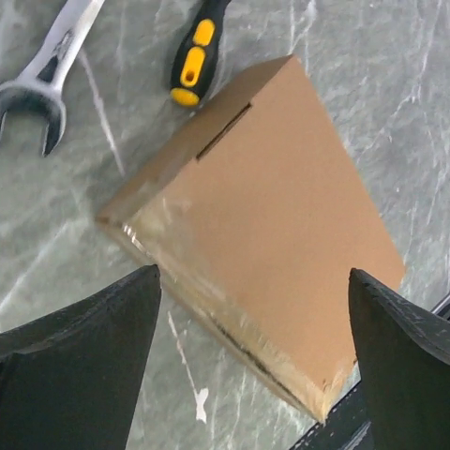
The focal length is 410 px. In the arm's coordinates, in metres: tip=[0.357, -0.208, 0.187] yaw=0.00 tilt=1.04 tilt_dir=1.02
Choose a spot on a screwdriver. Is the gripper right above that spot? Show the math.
Screwdriver: at (195, 63)
Spot straight below the gripper: (93, 238)
Error right in the picture ≈ 0.061 m
Error up in the picture ≈ 0.125 m
Picture right, in the arm's axes = (cos(yaw), sin(yaw)) = (cos(0.00), sin(0.00)) = (1.000, 0.000)
Picture up, in the arm's axes = (-sin(yaw), cos(yaw)) = (0.000, 1.000)
Move = error right · picture right + error up · picture up = 0.061 · (1.000, 0.000) + 0.125 · (0.000, 1.000) = (0.061, 0.125) m
Target = tip + move = (0.357, -0.208) + (0.061, 0.125) = (0.418, -0.083) m
Distance to move = √(0.061² + 0.125²) = 0.139 m
Lined up (within 0.02 m)? 0.139 ≥ 0.02, so no
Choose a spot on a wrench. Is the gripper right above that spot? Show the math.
Wrench: at (29, 94)
Spot straight below the gripper: (93, 238)
Error right in the picture ≈ -0.040 m
Error up in the picture ≈ 0.090 m
Picture right, in the arm's axes = (cos(yaw), sin(yaw)) = (cos(0.00), sin(0.00)) = (1.000, 0.000)
Picture up, in the arm's axes = (-sin(yaw), cos(yaw)) = (0.000, 1.000)
Move = error right · picture right + error up · picture up = -0.040 · (1.000, 0.000) + 0.090 · (0.000, 1.000) = (-0.040, 0.090) m
Target = tip + move = (0.357, -0.208) + (-0.040, 0.090) = (0.317, -0.118) m
Distance to move = √((-0.040)² + 0.090²) = 0.098 m
Lined up (within 0.02 m)? 0.098 ≥ 0.02, so no
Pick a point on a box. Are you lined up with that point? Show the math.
Box: at (245, 210)
Spot straight below the gripper: (93, 238)
Error right in the picture ≈ 0.082 m
Error up in the picture ≈ 0.021 m
Picture right, in the arm's axes = (cos(yaw), sin(yaw)) = (cos(0.00), sin(0.00)) = (1.000, 0.000)
Picture up, in the arm's axes = (-sin(yaw), cos(yaw)) = (0.000, 1.000)
Move = error right · picture right + error up · picture up = 0.082 · (1.000, 0.000) + 0.021 · (0.000, 1.000) = (0.082, 0.021) m
Target = tip + move = (0.357, -0.208) + (0.082, 0.021) = (0.439, -0.187) m
Distance to move = √(0.082² + 0.021²) = 0.085 m
Lined up (within 0.02 m)? 0.085 ≥ 0.02, so no
